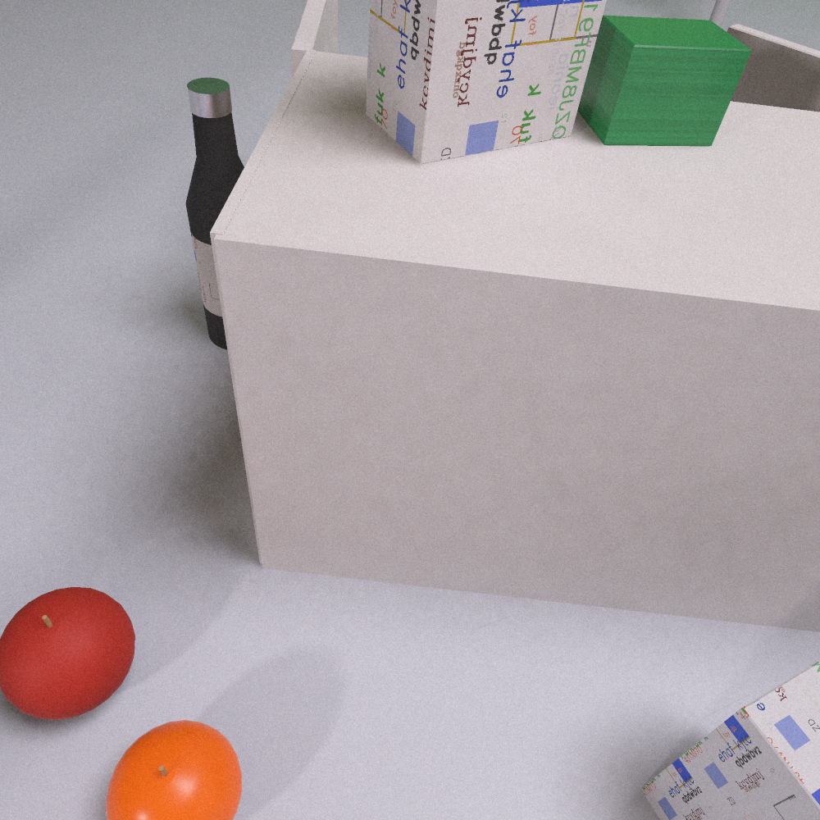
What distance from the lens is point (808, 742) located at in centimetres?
29.2

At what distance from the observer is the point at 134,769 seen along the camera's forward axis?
0.330 m

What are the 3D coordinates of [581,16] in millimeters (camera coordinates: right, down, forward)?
(85, -194, 329)

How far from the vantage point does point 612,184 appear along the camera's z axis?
34.5 centimetres

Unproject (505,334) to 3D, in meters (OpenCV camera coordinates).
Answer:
(0.044, -0.035, 0.305)

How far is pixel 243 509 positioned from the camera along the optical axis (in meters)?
0.509

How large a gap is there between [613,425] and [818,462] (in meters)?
0.112

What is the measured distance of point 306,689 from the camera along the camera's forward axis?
1.383ft

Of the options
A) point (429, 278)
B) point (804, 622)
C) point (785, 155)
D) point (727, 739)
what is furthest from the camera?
point (804, 622)

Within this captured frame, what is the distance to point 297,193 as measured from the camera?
1.020 ft

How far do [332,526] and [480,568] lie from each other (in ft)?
0.349

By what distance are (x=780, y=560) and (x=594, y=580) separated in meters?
0.115

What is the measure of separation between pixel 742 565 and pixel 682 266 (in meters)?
0.228

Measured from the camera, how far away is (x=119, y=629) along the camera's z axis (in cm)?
38.6

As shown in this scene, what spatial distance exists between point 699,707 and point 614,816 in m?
0.095

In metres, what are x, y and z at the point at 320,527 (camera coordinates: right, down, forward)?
(-0.058, 0.077, 0.433)

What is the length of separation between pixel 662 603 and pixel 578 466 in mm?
169

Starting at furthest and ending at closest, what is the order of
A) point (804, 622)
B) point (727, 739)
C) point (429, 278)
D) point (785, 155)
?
point (804, 622), point (785, 155), point (727, 739), point (429, 278)

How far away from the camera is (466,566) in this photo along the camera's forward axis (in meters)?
0.453

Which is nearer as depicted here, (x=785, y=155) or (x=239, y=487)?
(x=785, y=155)

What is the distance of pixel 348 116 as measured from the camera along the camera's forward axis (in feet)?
1.225

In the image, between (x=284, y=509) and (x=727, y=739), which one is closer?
(x=727, y=739)

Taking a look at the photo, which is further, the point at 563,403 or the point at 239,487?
the point at 239,487
